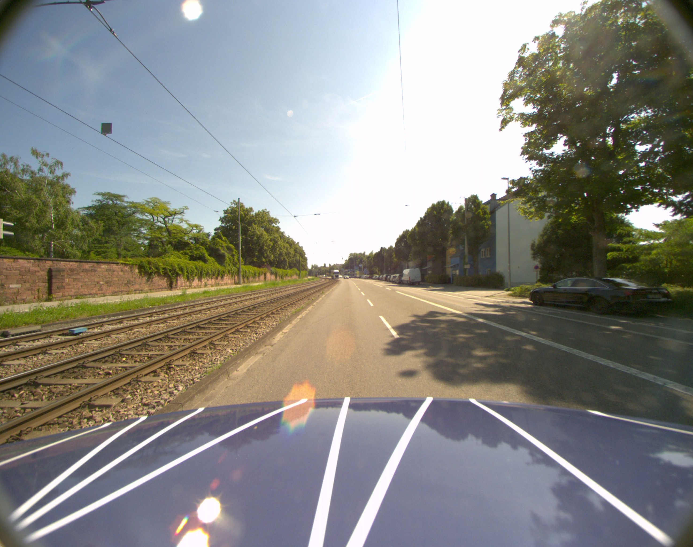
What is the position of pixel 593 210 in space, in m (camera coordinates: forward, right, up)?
(12.84, 12.99, 3.47)

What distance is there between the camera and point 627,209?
13319mm

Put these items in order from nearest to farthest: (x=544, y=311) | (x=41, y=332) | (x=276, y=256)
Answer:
(x=41, y=332), (x=544, y=311), (x=276, y=256)

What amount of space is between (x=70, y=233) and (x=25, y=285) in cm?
2038

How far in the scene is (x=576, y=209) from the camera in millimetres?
13198

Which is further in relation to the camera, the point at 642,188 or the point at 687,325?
the point at 642,188

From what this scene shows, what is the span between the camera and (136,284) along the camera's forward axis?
16.6 meters

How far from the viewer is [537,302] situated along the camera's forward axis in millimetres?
12423

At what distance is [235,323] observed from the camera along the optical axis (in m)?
8.97

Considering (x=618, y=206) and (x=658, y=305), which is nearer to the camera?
(x=658, y=305)

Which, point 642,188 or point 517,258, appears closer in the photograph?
point 642,188

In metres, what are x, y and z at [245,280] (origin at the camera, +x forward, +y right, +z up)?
(35.34, -14.89, -0.57)

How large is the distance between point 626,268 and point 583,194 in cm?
688

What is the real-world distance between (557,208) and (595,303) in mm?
6427

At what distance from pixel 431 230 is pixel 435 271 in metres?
9.91

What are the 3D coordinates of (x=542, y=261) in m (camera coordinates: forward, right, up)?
(19.95, 15.92, 1.25)

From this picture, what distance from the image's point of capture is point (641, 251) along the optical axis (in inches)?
534

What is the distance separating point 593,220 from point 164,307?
22.7 metres

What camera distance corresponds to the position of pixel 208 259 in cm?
2589

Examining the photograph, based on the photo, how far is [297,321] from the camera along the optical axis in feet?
29.1

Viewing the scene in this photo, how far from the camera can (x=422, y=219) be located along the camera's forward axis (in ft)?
133

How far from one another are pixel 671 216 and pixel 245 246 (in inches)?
2187

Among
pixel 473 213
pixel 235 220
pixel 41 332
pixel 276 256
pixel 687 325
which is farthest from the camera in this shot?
pixel 276 256
